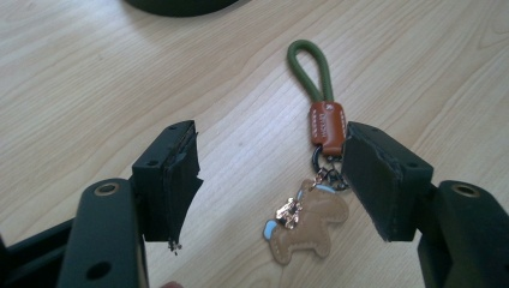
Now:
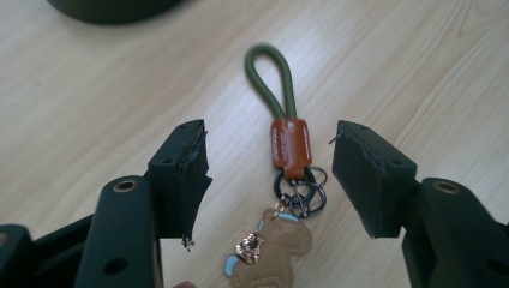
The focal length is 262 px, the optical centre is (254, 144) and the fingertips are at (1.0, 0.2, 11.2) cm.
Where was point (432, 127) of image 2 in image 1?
[457, 123]
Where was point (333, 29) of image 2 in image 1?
[365, 34]
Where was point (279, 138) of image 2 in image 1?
[318, 118]
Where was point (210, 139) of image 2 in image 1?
[253, 116]
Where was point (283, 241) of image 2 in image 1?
[321, 210]
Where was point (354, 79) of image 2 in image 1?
[385, 77]
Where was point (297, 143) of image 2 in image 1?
[335, 123]
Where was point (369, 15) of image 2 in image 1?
[397, 24]
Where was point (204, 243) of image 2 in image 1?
[244, 207]
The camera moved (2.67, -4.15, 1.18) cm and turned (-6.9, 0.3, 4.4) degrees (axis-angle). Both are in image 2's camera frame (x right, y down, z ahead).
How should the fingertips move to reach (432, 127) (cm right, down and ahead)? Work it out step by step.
In image 1: (457, 123)
Lens distortion: small
With the camera's turn undone = (457, 123) rotated by (6.9, -0.3, -4.4) degrees = (456, 75)
Shift in y = 75 - 127 = -52 px
Pixels from centre = 75 - 144 = -69 px
Depth = (focal length × move down - pixels from centre × move ahead) / shift = (262 × (-4.15) - (-69) × 1.18) / (-52) = (-1087.3 - (-81.42)) / (-52) = -1005.88 / (-52) = 19.3 cm
Right of the camera ≈ 13.3 cm
Down from the camera ≈ -1.2 cm
From the fingertips = (right, down, depth) - fingertips = (13.3, -1.2, 19.3) - (1.0, 0.2, 11.2) = (12.3, -1.4, 8.1) cm
Would the fingertips close on that exact spot? no
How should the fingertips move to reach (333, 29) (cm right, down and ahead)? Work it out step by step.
In image 1: (365, 34)
Lens distortion: small
With the camera's turn undone = (365, 34) rotated by (6.9, -0.3, -4.4) degrees = (360, -14)
Shift in y = -14 - 29 = -43 px
Pixels from centre = -14 - 144 = -158 px
Depth = (focal length × move down - pixels from centre × move ahead) / shift = (262 × (-4.15) - (-158) × 1.18) / (-43) = (-1087.3 - (-186.44)) / (-43) = -900.86 / (-43) = 21.0 cm
Right of the camera = (x - centre x) × depth / focal length = (333 - 254) × 21.0 / 262 = 6.3 cm
Down from the camera = (y - centre y) × depth / focal length = (29 - 144) × 21.0 / 262 = -9.2 cm
From the fingertips = (right, down, depth) - fingertips = (6.3, -9.2, 21.0) - (1.0, 0.2, 11.2) = (5.3, -9.4, 9.8) cm
Would the fingertips close on that exact spot? no
